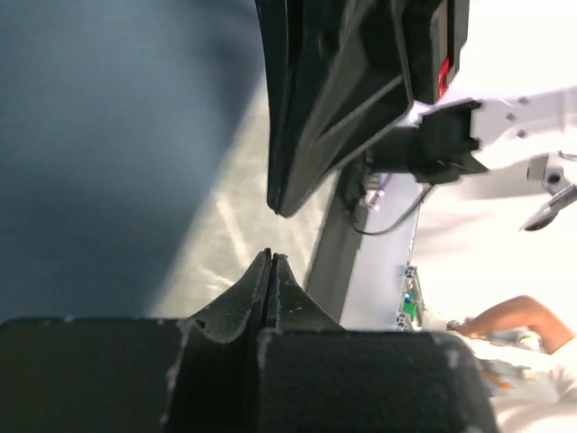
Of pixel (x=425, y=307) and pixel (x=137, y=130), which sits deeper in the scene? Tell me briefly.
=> pixel (x=425, y=307)
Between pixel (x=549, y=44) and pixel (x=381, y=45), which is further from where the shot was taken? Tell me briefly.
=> Pixel (x=549, y=44) is the more distant one.
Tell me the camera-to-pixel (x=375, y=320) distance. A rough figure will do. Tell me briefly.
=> Its depth is about 62 centimetres.
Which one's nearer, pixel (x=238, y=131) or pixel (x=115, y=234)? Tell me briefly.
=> Should be pixel (x=115, y=234).
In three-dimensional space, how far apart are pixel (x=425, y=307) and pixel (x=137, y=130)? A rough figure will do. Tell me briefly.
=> About 105 centimetres, straight-line.
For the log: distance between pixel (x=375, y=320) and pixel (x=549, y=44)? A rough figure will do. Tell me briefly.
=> I'd say 55 centimetres.
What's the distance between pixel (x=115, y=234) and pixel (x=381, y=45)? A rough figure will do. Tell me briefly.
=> I get 14 centimetres.
